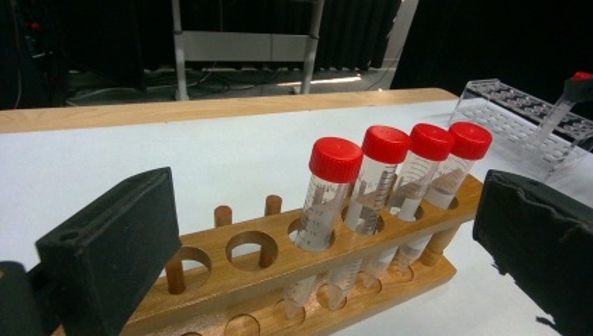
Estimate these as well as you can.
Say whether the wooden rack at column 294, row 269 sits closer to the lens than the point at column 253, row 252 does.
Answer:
Yes.
